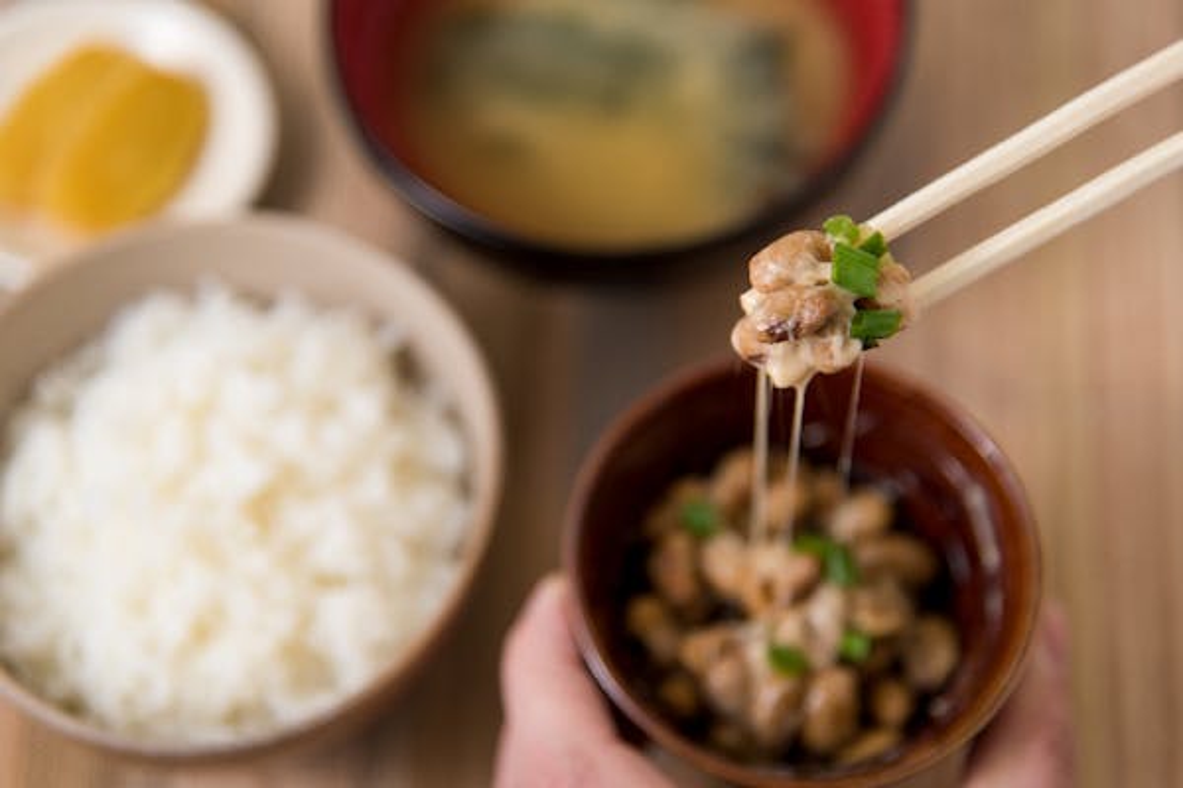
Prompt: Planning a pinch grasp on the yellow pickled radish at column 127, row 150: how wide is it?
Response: roughly 1.0 inches

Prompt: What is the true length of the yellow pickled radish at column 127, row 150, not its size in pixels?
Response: My estimate is 1.8 inches.

